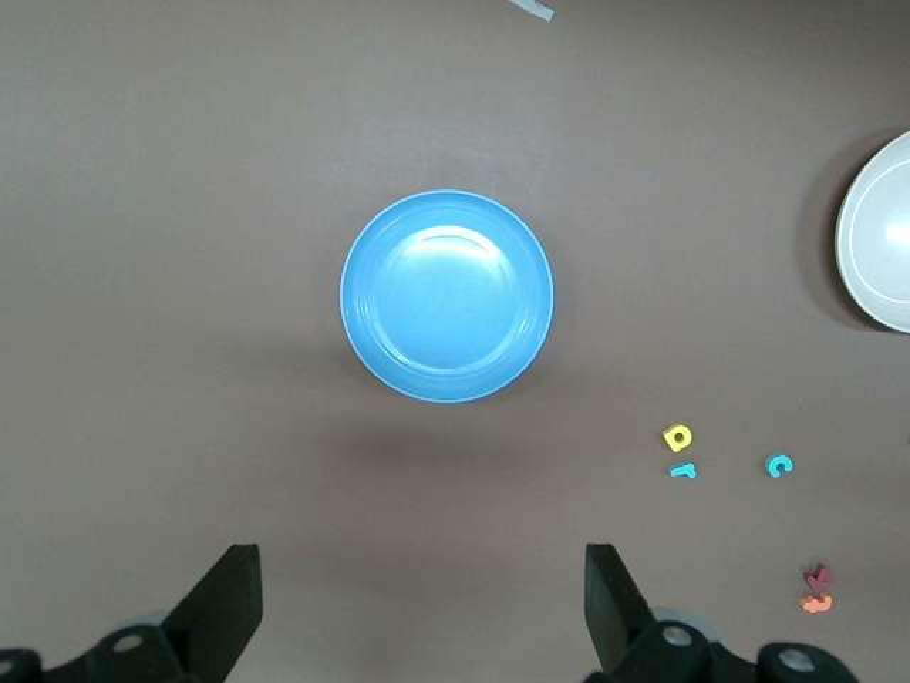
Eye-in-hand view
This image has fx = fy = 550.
Does the blue plate stretch wider than 100 mm?
a) Yes
b) No
a

